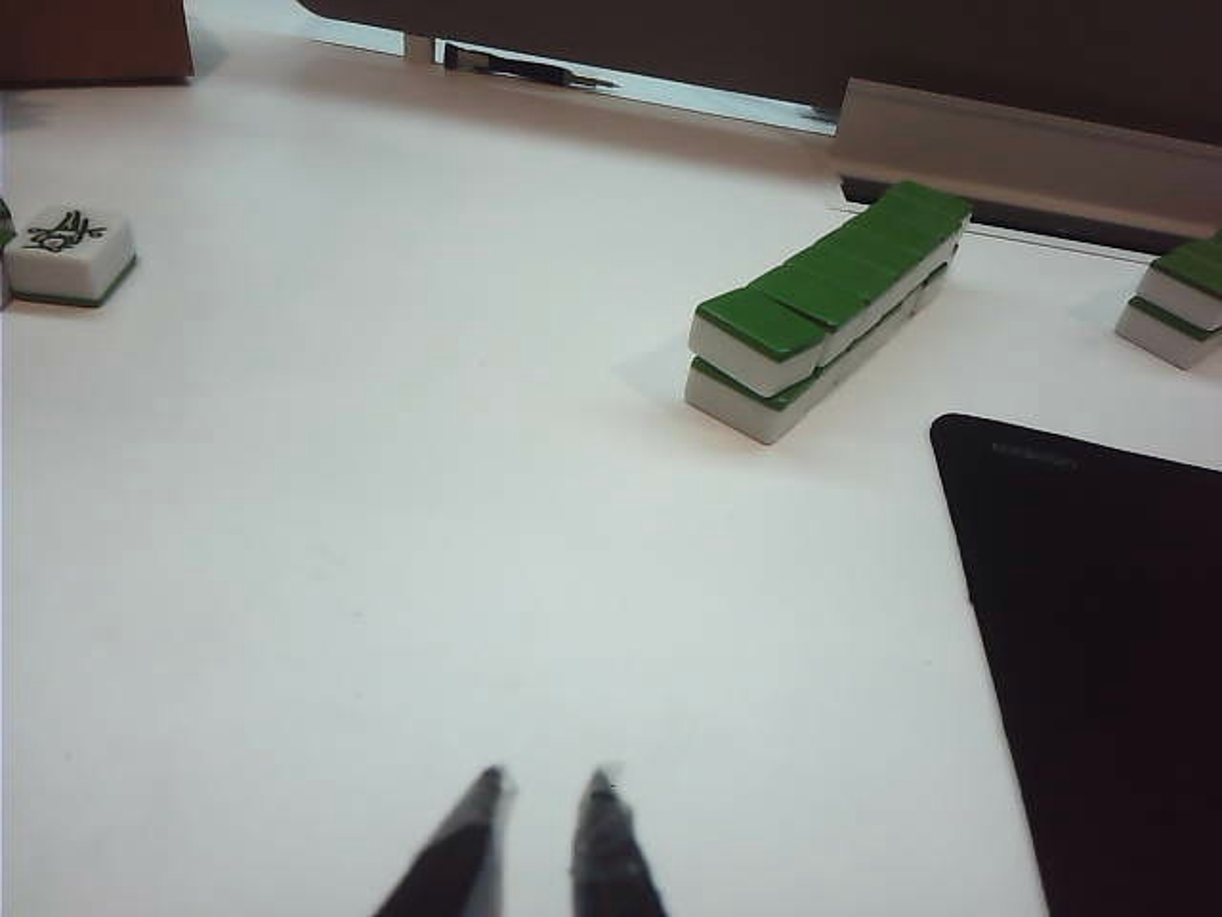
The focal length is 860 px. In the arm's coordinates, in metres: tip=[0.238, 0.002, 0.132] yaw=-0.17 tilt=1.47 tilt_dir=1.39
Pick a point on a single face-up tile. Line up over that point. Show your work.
Single face-up tile: at (71, 251)
Where the gripper would land: below the picture
Offset right in the picture ≈ -0.206 m
Offset up in the picture ≈ 0.268 m
Picture right, in the arm's axes = (cos(yaw), sin(yaw)) = (cos(-0.17), sin(-0.17)) = (0.986, -0.169)
Picture up, in the arm's axes = (-sin(yaw), cos(yaw)) = (0.169, 0.986)
Move = offset right × picture right + offset up × picture up = -0.206 × (0.986, -0.169) + 0.268 × (0.169, 0.986) = (-0.158, 0.299) m
New position = tip + move = (0.238, 0.002) + (-0.158, 0.299) = (0.080, 0.301) m
Distance to move = √((-0.158)² + 0.299²) = 0.338 m
Already lined up (within 0.02 m)? 0.338 ≥ 0.02, so no
